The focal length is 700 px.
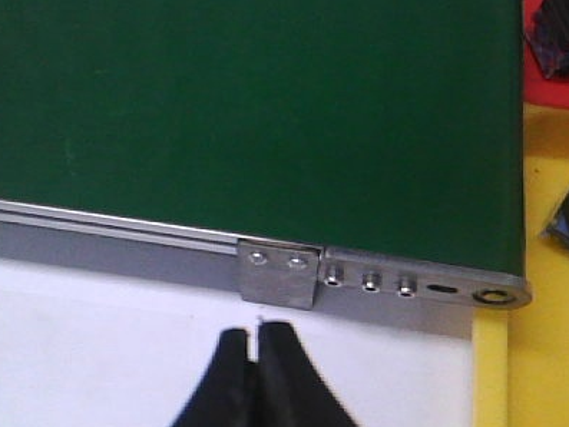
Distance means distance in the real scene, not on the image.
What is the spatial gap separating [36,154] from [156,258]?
0.276 ft

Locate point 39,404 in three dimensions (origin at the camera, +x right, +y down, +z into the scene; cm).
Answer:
(-10.9, 8.5, 31.4)

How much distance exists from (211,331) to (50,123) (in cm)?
11.9

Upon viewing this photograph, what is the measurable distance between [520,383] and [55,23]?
26.4 cm

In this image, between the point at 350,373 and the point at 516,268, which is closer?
the point at 516,268

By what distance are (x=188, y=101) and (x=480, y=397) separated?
0.17 meters

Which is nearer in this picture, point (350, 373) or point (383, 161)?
point (383, 161)

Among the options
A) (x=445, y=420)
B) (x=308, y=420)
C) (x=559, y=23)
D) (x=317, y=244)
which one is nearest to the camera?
(x=308, y=420)

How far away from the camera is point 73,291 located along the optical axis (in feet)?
1.10

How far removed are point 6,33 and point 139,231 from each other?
4.52 inches

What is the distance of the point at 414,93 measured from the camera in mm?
304

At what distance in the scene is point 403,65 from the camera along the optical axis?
311 mm

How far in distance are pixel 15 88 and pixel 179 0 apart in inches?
3.31

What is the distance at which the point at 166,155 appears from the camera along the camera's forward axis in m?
0.29

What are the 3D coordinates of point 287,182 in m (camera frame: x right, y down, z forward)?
(0.001, -0.012, 0.285)

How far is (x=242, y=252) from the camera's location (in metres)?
0.28

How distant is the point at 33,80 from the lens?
30.1 cm

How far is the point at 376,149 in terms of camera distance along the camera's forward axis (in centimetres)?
29.2

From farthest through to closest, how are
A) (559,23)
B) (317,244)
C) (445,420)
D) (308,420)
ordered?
1. (559,23)
2. (445,420)
3. (317,244)
4. (308,420)

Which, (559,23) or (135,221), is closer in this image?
(135,221)

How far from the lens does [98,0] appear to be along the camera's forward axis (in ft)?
1.05

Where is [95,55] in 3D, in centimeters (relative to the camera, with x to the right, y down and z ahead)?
(-8.4, -7.0, 30.7)

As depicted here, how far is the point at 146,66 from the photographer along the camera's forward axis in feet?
1.00
